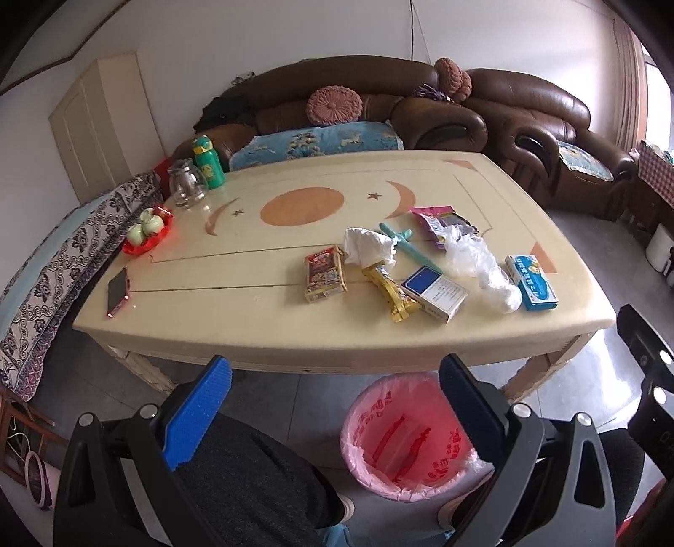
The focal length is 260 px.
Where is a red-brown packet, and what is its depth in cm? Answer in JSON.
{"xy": [324, 274], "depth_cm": 38.9}
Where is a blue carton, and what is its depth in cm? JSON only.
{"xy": [530, 282], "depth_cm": 32.2}
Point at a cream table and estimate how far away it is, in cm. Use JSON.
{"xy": [252, 324], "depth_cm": 37.6}
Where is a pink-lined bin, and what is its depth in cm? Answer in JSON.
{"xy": [408, 438], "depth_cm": 59.0}
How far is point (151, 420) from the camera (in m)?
0.060
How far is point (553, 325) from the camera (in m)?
0.288
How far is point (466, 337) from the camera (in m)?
0.310
